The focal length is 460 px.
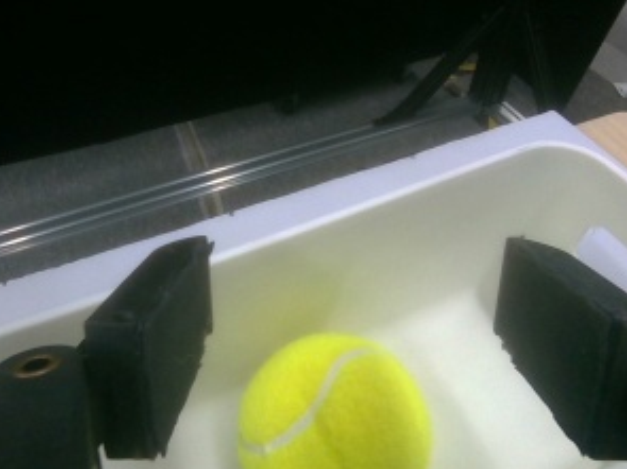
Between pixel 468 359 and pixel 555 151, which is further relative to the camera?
pixel 468 359

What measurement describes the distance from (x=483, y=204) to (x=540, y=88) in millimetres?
1230

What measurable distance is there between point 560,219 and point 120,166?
1.232m

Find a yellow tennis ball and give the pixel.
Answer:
(336, 417)

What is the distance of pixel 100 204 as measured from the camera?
114.3cm

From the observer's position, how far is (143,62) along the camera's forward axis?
39.57 inches

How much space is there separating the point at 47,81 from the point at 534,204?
1.046m

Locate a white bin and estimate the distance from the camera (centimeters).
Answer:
[458,189], 16.6 centimeters

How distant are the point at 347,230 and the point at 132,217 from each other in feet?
3.556

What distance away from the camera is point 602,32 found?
1054mm

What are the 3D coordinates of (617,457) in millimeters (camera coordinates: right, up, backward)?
(47, -35, -71)

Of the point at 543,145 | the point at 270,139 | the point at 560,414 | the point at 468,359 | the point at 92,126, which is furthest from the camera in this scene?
the point at 270,139

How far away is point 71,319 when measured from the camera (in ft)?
0.406

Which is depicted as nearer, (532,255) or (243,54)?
(532,255)

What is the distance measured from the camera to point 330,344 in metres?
0.165

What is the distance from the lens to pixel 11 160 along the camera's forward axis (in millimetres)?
1061

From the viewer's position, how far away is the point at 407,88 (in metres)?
1.474

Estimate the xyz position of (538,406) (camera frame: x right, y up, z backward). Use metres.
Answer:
(0.098, -0.075, -0.201)

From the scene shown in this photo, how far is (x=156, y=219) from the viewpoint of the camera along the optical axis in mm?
1135
